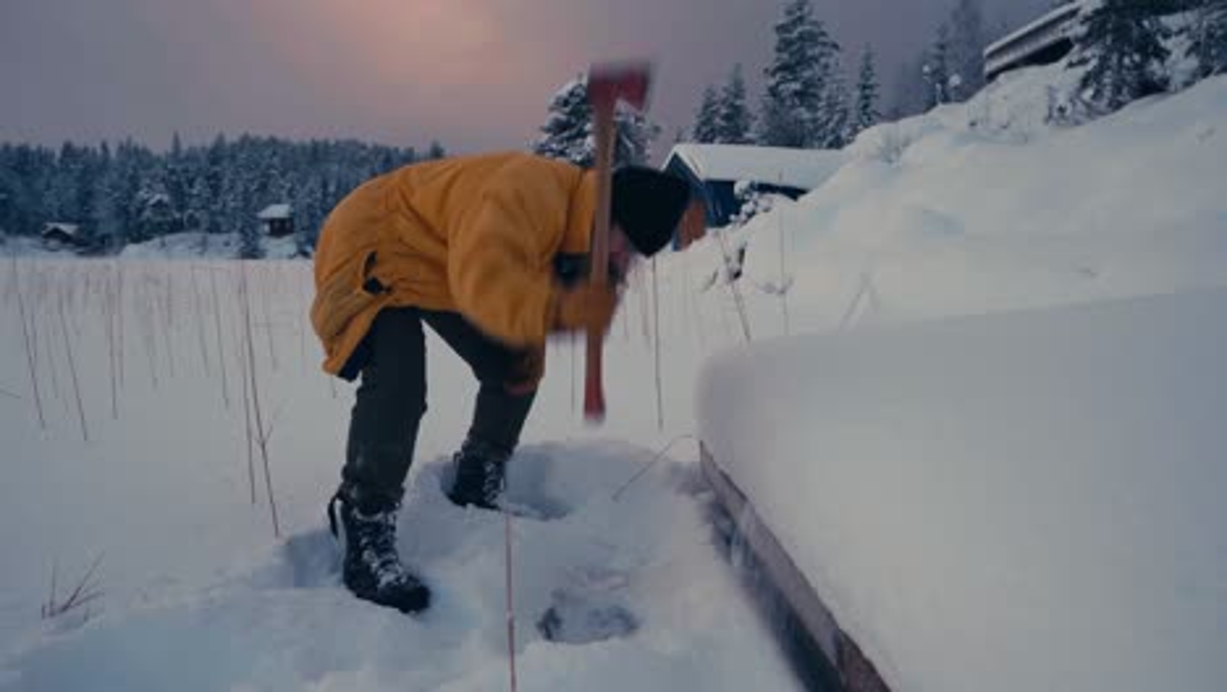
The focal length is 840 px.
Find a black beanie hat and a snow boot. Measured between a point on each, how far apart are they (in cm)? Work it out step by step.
Black beanie hat: pixel (648, 205), depth ~ 222.9 cm
Snow boot: pixel (376, 554), depth ~ 209.8 cm
Gap in the image plane ~ 112.6 cm
Depth gap = 222.9 - 209.8 = 13.1 cm
Straight-line distance = sqrt(gap in the image plane**2 + depth gap**2) = sqrt(112.6**2 + 13.1**2) = 113.4 cm
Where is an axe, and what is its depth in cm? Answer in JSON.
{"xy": [604, 169], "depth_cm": 195.5}
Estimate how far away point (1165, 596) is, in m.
1.017
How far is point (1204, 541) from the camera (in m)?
1.053
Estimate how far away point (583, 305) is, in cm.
191.2
